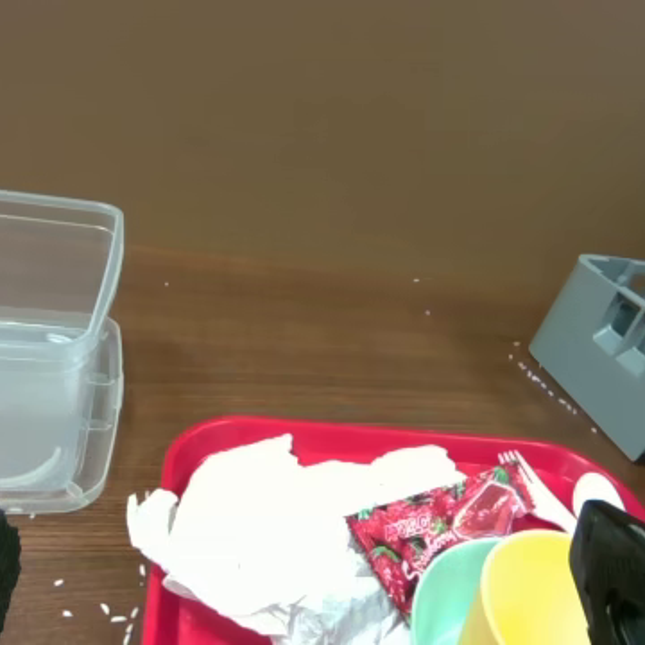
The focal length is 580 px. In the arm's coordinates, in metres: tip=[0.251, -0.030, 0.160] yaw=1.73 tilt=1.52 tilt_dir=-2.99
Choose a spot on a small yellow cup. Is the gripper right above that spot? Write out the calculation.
Small yellow cup: pixel (527, 611)
Where the gripper would land: below the picture
Offset right in the picture ≈ 0.106 m
Offset up in the picture ≈ 0.065 m
Picture right, in the arm's axes = (cos(yaw), sin(yaw)) = (cos(1.73), sin(1.73)) = (-0.159, 0.987)
Picture up, in the arm's axes = (-sin(yaw), cos(yaw)) = (-0.987, -0.159)
Move = offset right × picture right + offset up × picture up = 0.106 × (-0.159, 0.987) + 0.065 × (-0.987, -0.159) = (-0.081, 0.094) m
Goal = tip + move = (0.251, -0.030) + (-0.081, 0.094) = (0.170, 0.064) m
Distance to move = √((-0.081)² + 0.094²) = 0.124 m
Lined up (within 0.02 m)? 0.124 ≥ 0.02, so no
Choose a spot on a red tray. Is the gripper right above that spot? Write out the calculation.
Red tray: pixel (359, 447)
Where the gripper would land: below the picture
Offset right in the picture ≈ 0.075 m
Offset up in the picture ≈ 0.223 m
Picture right, in the arm's axes = (cos(yaw), sin(yaw)) = (cos(1.73), sin(1.73)) = (-0.159, 0.987)
Picture up, in the arm's axes = (-sin(yaw), cos(yaw)) = (-0.987, -0.159)
Move = offset right × picture right + offset up × picture up = 0.075 × (-0.159, 0.987) + 0.223 × (-0.987, -0.159) = (-0.232, 0.039) m
Goal = tip + move = (0.251, -0.030) + (-0.232, 0.039) = (0.019, 0.009) m
Distance to move = √((-0.232)² + 0.039²) = 0.235 m
Lined up (within 0.02 m)? 0.235 ≥ 0.02, so no
